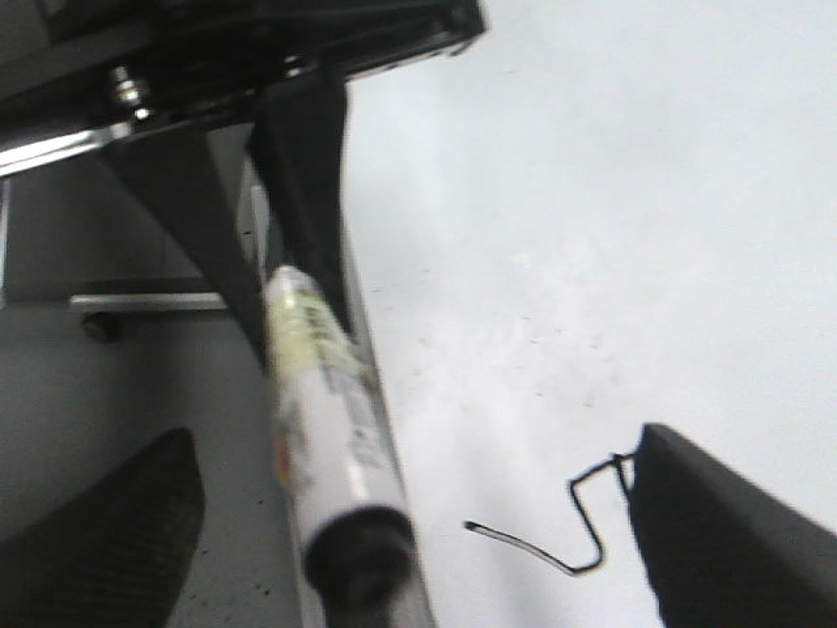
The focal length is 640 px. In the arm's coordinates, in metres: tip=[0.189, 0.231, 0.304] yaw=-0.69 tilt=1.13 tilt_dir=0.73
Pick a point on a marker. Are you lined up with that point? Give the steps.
Marker: at (335, 465)
Spot straight below the gripper: (410, 501)
Gap right in the picture ~ -0.014 m
Gap up in the picture ~ 0.008 m
Picture right, in the arm's axes = (cos(yaw), sin(yaw)) = (cos(-0.69), sin(-0.69)) = (0.771, -0.637)
Picture up, in the arm's axes = (-sin(yaw), cos(yaw)) = (0.637, 0.771)
Move = gap right * picture right + gap up * picture up = -0.014 * (0.771, -0.637) + 0.008 * (0.637, 0.771) = (-0.006, 0.015) m
New position = tip + move = (0.189, 0.231) + (-0.006, 0.015) = (0.183, 0.246) m
Length of the move = sqrt((-0.006)**2 + 0.015**2) = 0.016 m
Lined up (within 0.02 m)? 0.016 < 0.02, so yes
